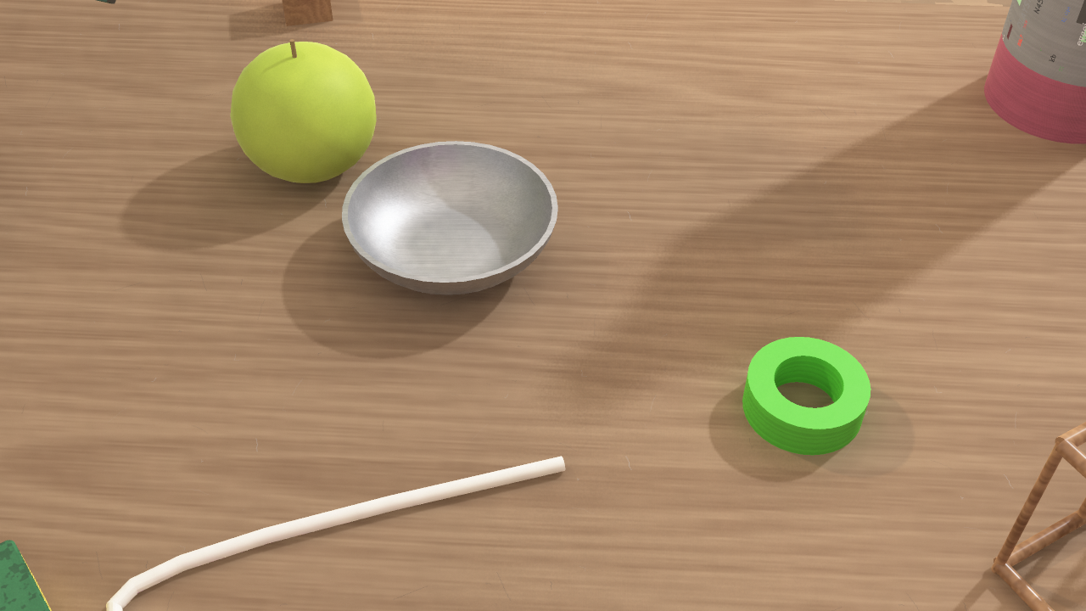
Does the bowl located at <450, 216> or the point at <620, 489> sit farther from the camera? the bowl located at <450, 216>
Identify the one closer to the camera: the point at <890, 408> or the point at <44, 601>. the point at <44, 601>
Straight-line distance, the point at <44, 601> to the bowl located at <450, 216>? 0.290 meters
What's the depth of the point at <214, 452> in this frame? 0.534 meters
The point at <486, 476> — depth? 0.518 meters
